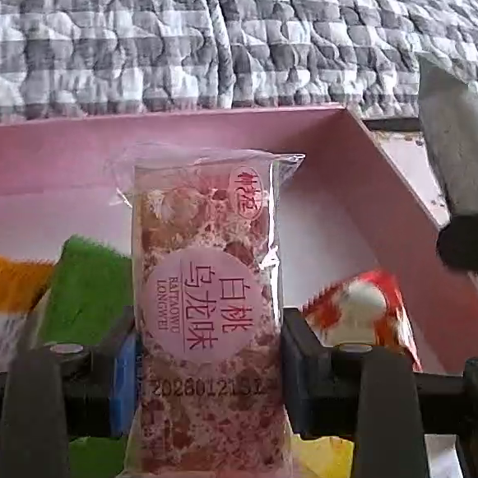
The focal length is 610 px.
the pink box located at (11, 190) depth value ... 28.7cm.
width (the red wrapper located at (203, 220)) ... 3.1cm.
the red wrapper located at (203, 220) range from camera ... 13.9cm.
